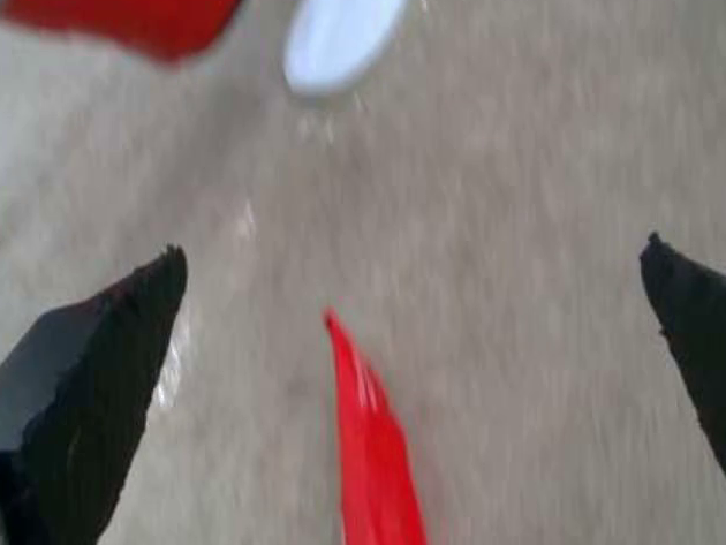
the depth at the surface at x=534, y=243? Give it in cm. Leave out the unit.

31.0

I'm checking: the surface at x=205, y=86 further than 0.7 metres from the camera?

No

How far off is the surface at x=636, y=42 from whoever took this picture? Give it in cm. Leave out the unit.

32.8

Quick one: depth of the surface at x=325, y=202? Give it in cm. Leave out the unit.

40.1

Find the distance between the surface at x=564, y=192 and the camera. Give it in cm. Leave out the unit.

31.3

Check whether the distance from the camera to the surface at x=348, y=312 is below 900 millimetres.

Yes

